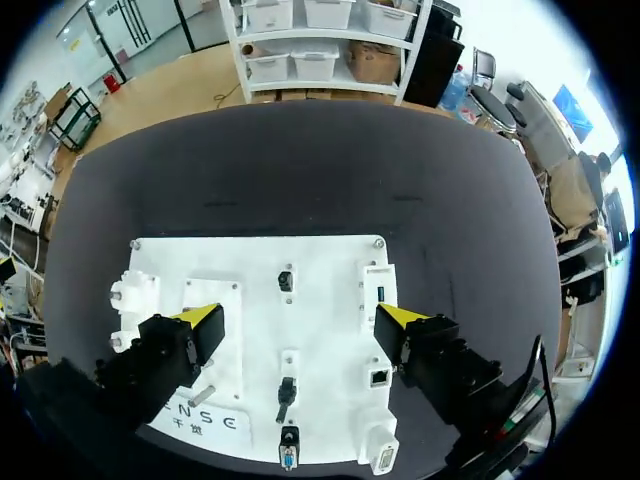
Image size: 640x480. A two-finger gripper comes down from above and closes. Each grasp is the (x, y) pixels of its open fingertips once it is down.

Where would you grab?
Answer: [[270, 283], [306, 284]]

